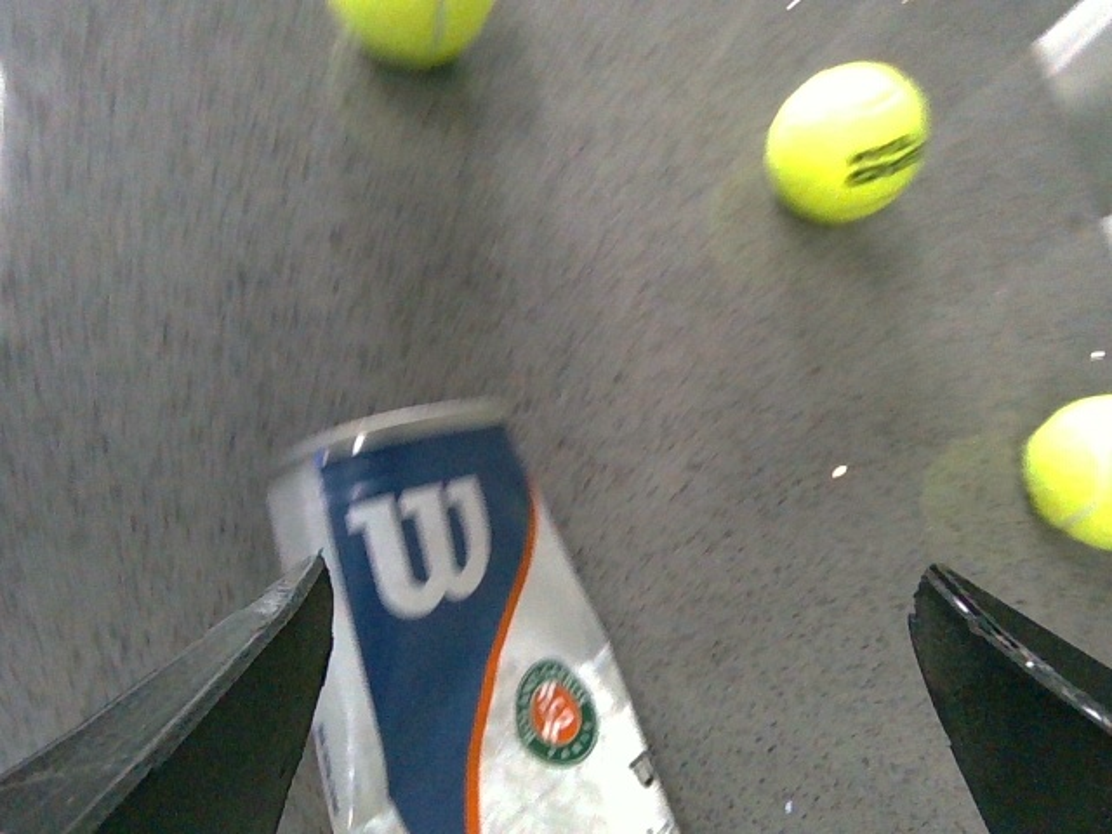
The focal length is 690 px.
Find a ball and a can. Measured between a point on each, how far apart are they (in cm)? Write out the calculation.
Ball: at (847, 134), depth ≈ 29.4 cm
Can: at (476, 711), depth ≈ 17.8 cm
Offset in the image plane ≈ 24.6 cm
Depth offset = 29.4 - 17.8 = 11.6 cm
Distance = sqrt(offset in the image plane^2 + depth offset^2) = sqrt(24.6^2 + 11.6^2) = 27.2 cm
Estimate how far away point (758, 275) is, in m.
0.330
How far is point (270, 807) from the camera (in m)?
0.085
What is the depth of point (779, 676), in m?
0.271
